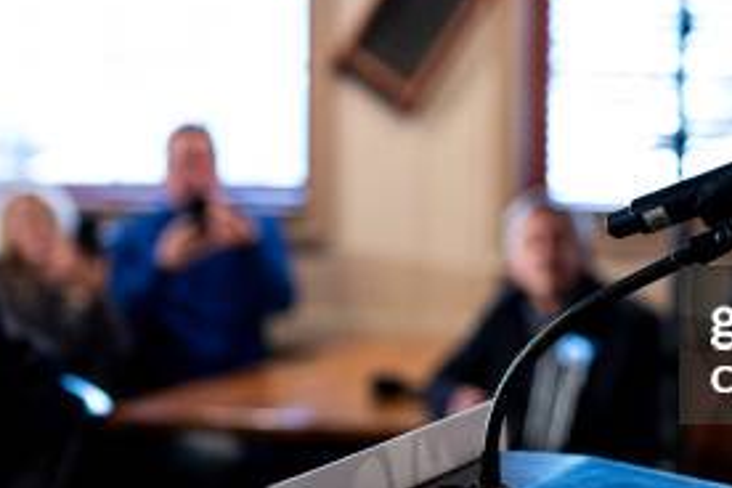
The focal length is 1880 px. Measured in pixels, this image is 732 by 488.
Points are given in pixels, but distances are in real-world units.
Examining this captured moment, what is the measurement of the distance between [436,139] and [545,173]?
0.34 m

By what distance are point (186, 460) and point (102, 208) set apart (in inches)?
57.5

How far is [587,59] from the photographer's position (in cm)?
542

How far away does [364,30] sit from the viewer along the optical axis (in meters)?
5.48

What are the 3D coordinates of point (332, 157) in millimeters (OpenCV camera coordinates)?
(-98, -255, 5572)

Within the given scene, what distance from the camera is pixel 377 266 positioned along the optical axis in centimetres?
555

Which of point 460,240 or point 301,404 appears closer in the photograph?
point 301,404

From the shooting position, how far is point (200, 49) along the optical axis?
5.66 meters

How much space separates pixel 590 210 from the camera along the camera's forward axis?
17.6 ft

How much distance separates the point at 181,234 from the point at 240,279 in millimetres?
200

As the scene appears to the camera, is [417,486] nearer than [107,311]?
Yes

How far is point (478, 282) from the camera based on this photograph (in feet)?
18.1

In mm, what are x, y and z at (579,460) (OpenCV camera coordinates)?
(156, 158, 1372)

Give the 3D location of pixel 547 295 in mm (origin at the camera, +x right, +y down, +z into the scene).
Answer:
(401, 115, 4134)

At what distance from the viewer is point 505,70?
17.9 ft

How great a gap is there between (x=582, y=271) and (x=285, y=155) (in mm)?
1669

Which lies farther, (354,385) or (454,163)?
(454,163)

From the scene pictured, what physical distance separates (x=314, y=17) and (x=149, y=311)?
1111mm

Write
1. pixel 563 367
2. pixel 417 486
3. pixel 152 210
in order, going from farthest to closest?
pixel 152 210 → pixel 563 367 → pixel 417 486

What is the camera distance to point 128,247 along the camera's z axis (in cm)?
512

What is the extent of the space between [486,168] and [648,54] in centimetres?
58

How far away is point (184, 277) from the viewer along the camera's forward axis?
4988mm

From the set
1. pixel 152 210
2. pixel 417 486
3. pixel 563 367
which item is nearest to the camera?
pixel 417 486
